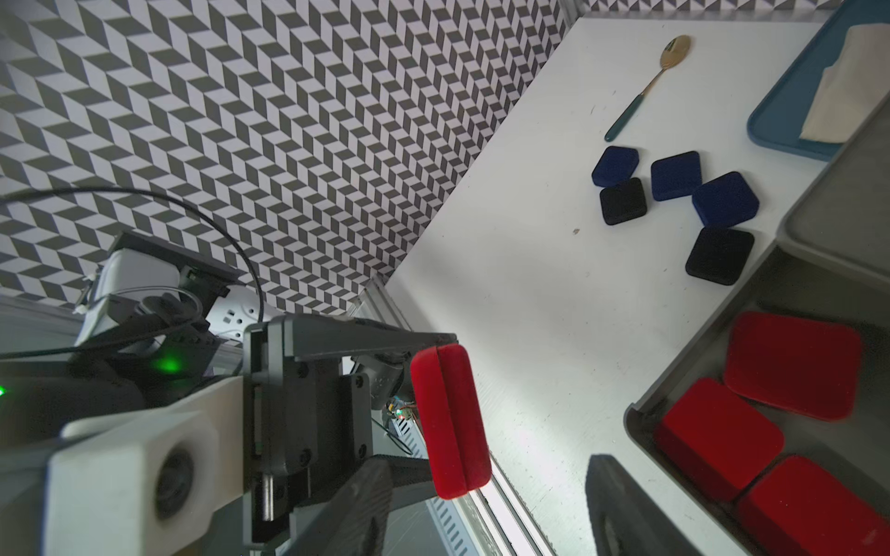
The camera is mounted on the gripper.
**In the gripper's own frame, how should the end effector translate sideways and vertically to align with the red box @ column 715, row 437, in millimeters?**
152 mm to the right / 79 mm down

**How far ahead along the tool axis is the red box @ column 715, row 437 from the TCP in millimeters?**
78 mm

